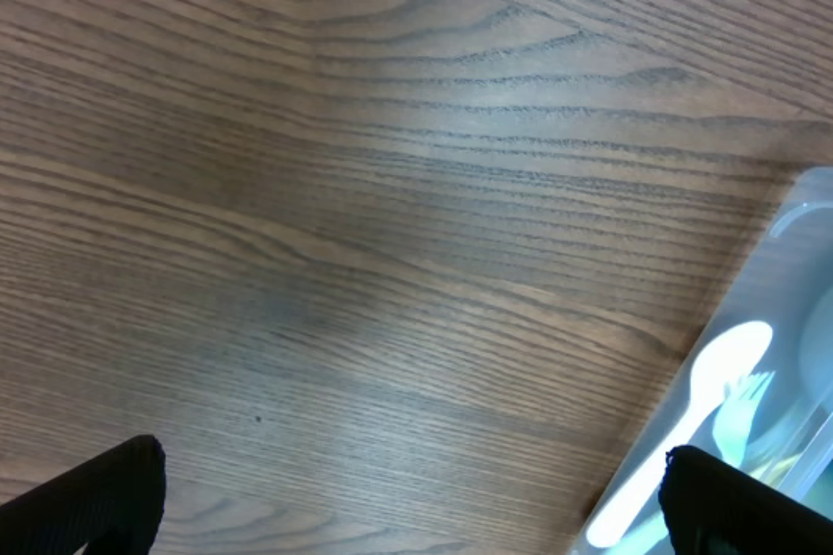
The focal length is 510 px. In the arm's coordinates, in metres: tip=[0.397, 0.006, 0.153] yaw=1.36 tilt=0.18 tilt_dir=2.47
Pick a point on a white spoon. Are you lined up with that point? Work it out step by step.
White spoon: at (730, 357)
Spot straight below the gripper: (389, 257)
Error right in the image: about 0.181 m
Error up in the image: about -0.052 m
Image right, in the arm's axes = (cos(yaw), sin(yaw)) = (cos(1.36), sin(1.36)) = (0.209, 0.978)
Image up, in the arm's axes = (-sin(yaw), cos(yaw)) = (-0.978, 0.209)
Move = error right * image right + error up * image up = 0.181 * (0.209, 0.978) + (-0.052) * (-0.978, 0.209) = (0.089, 0.166) m
Target = tip + move = (0.397, 0.006) + (0.089, 0.166) = (0.486, 0.172) m
Distance to move = sqrt(0.089^2 + 0.166^2) = 0.188 m
Lined up (within 0.02 m)? 0.188 >= 0.02, so no
